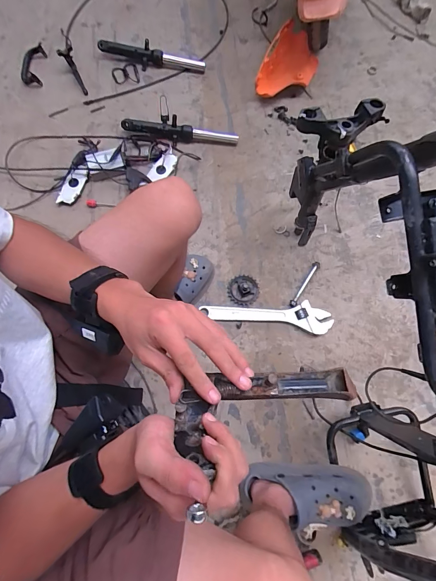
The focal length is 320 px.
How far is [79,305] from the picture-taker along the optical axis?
36.2 cm

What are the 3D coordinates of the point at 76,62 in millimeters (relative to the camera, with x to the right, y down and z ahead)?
(-492, -793, 1095)

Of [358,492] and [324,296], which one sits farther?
[324,296]

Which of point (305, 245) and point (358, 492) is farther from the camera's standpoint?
point (305, 245)

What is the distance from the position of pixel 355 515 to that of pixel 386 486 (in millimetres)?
177

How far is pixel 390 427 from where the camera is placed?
2.035 ft

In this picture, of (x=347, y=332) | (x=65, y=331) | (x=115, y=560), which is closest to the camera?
(x=115, y=560)

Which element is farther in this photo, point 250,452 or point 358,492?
point 250,452

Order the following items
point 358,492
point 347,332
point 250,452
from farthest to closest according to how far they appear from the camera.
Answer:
point 347,332, point 250,452, point 358,492

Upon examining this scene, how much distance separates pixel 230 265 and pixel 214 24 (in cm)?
96.4

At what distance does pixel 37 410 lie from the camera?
381 mm

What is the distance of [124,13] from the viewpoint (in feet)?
3.862

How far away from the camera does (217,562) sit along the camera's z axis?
32.2cm

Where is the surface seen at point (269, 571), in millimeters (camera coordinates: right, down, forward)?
(52, 279, 313)

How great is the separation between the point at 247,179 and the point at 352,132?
1.298 feet

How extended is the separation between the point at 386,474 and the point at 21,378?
0.821 m

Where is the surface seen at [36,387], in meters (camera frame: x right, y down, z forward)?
(-0.224, 0.120, 0.389)

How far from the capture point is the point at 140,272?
44.9cm

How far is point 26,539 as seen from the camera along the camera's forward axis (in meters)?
0.292

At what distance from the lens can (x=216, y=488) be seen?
0.734 ft

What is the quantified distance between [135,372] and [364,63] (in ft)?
4.187

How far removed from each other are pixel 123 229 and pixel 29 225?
0.375 feet

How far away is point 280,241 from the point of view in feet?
3.035
